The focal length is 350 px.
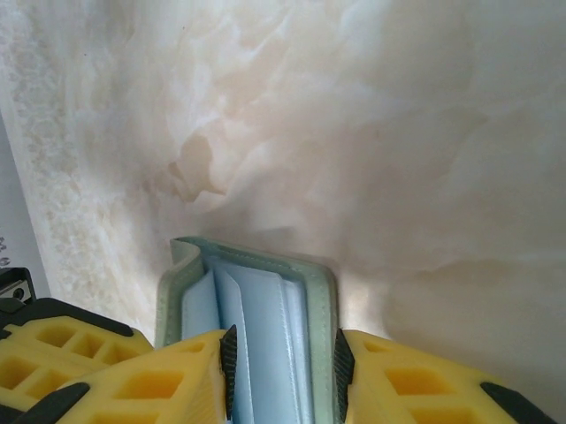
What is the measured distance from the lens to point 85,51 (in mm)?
213

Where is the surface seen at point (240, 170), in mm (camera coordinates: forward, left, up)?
(128, 16, 17)

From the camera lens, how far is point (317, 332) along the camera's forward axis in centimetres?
11.1

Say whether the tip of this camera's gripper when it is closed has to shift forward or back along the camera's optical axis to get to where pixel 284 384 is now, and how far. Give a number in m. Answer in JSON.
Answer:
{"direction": "forward", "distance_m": 0.030}

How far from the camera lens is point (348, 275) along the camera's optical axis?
10.1 cm

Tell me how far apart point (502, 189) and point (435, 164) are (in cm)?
1.4

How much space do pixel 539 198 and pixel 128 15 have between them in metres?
0.180

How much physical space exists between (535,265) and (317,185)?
0.184ft

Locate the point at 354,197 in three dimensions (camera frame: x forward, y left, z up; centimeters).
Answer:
(9.4, -1.9, 0.5)

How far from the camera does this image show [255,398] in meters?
0.136

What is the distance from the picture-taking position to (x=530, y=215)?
6.6 cm

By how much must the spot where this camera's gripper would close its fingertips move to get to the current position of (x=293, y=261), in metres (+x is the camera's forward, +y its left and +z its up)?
(0.023, -0.003, 0.020)

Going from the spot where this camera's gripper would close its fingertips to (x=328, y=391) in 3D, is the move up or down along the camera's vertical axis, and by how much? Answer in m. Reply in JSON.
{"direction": "down", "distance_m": 0.022}

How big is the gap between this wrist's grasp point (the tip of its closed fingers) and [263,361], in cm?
4.0

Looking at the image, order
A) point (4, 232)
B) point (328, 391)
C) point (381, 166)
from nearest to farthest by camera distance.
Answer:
1. point (381, 166)
2. point (328, 391)
3. point (4, 232)

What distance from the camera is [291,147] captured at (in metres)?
0.106

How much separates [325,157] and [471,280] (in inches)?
1.89

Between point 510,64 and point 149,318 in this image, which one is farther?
point 149,318

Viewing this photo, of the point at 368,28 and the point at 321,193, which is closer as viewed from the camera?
the point at 368,28

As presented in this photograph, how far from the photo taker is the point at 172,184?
16.8 cm

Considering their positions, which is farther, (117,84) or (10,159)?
(10,159)

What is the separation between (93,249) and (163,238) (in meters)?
0.153

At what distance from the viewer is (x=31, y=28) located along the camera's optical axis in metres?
0.288

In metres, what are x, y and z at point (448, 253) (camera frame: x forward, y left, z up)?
(0.079, -0.038, -0.009)

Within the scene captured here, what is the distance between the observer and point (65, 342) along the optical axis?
12.4cm

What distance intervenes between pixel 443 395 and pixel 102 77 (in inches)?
8.87

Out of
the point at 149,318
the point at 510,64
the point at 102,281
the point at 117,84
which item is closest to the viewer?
the point at 510,64
